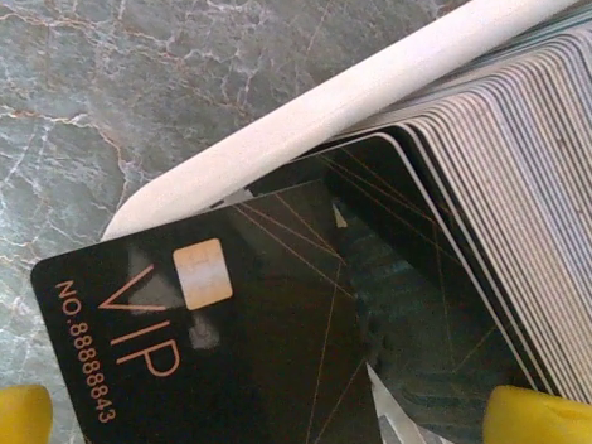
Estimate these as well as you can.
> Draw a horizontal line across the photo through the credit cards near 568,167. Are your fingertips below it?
yes
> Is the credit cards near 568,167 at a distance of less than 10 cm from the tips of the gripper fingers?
yes
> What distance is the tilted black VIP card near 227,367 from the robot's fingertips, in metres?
approximately 0.018 m
